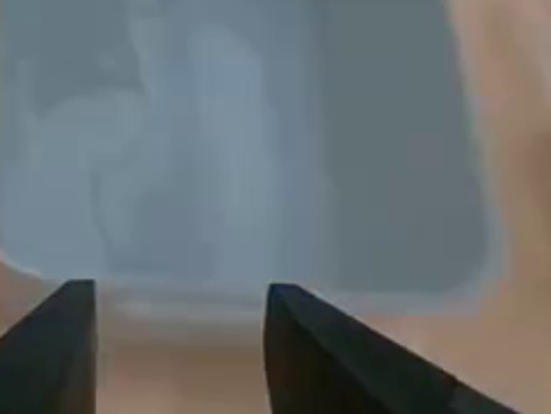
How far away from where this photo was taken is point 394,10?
26.7cm

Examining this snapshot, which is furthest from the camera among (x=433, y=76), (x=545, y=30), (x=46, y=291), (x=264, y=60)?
(x=545, y=30)

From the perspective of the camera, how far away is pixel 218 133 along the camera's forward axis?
0.281 meters

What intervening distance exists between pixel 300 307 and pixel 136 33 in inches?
8.45

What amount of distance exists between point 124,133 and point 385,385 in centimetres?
20.6

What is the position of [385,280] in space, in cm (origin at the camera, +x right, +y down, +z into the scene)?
(3.3, 2.3, 24.8)

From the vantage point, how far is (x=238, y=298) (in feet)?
0.593

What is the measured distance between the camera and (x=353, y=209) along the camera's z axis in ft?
0.907

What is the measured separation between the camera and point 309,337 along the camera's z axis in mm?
89

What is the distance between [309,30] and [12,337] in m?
0.258

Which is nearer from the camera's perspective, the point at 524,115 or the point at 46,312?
the point at 46,312

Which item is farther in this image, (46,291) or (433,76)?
(433,76)

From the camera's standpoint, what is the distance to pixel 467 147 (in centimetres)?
22.3

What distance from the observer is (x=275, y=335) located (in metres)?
0.101

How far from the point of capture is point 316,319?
94mm

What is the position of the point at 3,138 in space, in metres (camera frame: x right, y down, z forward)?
(-0.096, -0.024, 0.248)

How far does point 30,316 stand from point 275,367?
34 mm

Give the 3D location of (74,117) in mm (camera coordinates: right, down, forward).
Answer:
(-74, -33, 263)

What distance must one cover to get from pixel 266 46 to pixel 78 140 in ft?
0.302

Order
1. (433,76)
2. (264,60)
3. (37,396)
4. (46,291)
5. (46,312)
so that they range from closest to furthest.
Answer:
(37,396) < (46,312) < (46,291) < (433,76) < (264,60)

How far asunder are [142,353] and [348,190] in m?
0.097

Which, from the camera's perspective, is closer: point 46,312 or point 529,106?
point 46,312

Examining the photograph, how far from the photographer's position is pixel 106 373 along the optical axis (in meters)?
0.231
